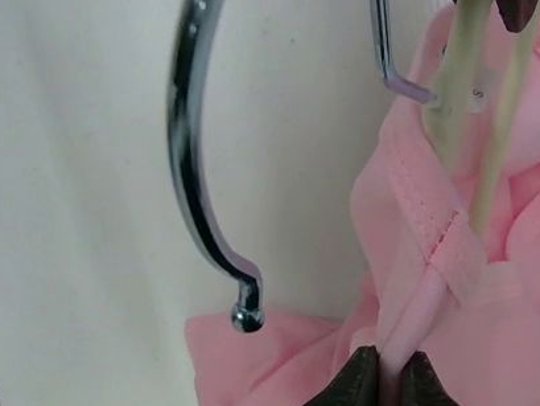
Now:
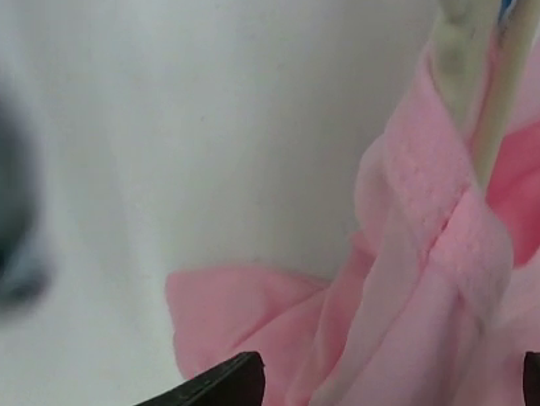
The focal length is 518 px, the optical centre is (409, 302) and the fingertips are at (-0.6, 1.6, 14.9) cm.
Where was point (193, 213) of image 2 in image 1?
[207, 261]
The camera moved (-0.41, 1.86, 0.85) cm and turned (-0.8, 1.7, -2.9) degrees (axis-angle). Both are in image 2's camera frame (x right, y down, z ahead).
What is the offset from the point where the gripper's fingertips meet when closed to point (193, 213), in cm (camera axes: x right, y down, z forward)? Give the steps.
Match in image 1: (207, 261)
Lens distortion: small
Corrected for the turn = (207, 261) rotated by (0.8, -1.7, 2.9) degrees = (191, 242)
Parallax in y = 242 − 213 = 29 px
Pixels from centre = 242 − 302 = -60 px
Depth = (focal length × move down − pixels from centre × move ahead) / parallax = (518 × 1.86 − (-60) × 0.85) / 29 = (963.48 − (-51)) / 29 = 1014.48 / 29 = 35.0 cm
Right of the camera = (x − centre x) × depth / focal length = (193 − 409) × 35.0 / 518 = -14.6 cm
Down from the camera = (y − centre y) × depth / focal length = (213 − 302) × 35.0 / 518 = -6.0 cm
Offset = (right, down, depth) − fingertips = (-14.6, -6.0, 35.0) − (-0.6, 1.6, 14.9) = (-14.0, -7.6, 20.1) cm
Between the fingers? no
